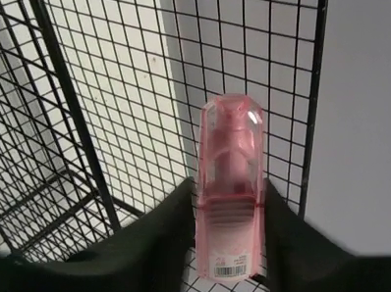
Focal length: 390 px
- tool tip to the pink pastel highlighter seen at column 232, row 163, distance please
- 0.021 m
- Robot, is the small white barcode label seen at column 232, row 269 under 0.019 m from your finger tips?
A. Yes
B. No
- B. No
